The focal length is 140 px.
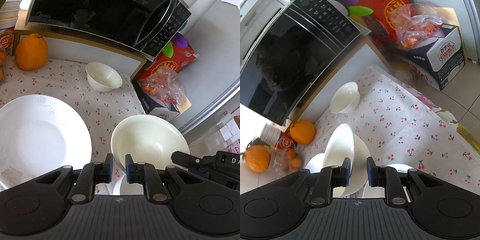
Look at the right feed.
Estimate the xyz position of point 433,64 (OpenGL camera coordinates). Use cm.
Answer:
(29.7, 22.8, -47.3)

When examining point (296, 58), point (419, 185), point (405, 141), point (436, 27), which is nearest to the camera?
point (419, 185)

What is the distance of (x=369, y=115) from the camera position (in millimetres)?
371

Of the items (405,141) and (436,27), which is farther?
(436,27)

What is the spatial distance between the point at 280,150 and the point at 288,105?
17.5 cm

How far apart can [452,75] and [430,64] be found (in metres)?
0.197

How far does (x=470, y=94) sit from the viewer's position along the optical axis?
0.475 m

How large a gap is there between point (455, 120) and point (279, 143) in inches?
22.63

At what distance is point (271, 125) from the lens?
0.466 m

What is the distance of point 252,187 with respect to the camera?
0.337 metres

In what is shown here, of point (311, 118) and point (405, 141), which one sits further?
point (311, 118)

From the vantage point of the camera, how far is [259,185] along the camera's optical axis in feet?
1.175

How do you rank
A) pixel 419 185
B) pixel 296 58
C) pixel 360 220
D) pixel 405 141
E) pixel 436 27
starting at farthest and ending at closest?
pixel 436 27 → pixel 296 58 → pixel 405 141 → pixel 419 185 → pixel 360 220

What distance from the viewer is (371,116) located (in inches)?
14.26

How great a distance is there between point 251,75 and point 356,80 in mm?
373

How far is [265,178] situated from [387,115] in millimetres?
484

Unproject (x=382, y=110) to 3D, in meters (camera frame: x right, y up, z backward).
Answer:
(0.058, 0.024, -0.347)

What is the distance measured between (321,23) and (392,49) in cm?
44.8

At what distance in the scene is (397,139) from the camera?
28.0 centimetres

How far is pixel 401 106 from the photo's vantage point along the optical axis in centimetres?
31.1

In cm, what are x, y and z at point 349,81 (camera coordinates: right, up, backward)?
(-4.0, 15.0, -52.3)

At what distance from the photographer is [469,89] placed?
481 millimetres

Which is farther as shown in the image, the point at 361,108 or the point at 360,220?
the point at 361,108
